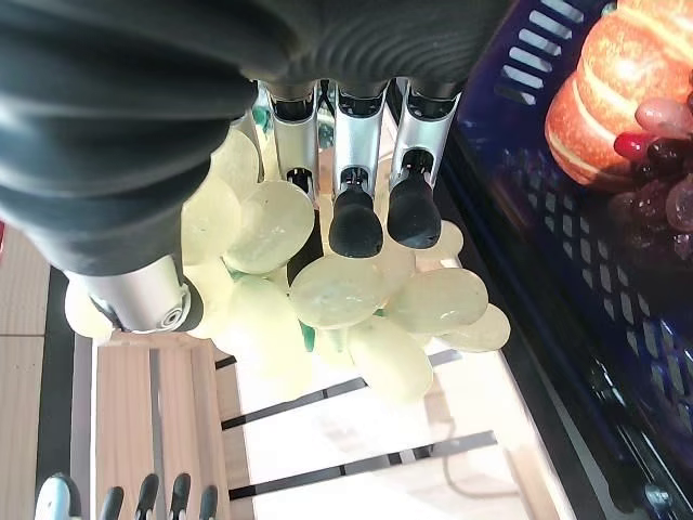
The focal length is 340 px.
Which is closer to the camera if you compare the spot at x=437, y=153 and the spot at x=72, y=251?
spot at x=72, y=251
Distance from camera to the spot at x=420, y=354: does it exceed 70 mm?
Yes
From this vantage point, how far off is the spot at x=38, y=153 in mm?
42
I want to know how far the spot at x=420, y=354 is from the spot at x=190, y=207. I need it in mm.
100
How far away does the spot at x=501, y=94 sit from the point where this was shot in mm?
318
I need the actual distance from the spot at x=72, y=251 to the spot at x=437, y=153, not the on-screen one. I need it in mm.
109
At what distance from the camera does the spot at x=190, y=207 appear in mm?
94
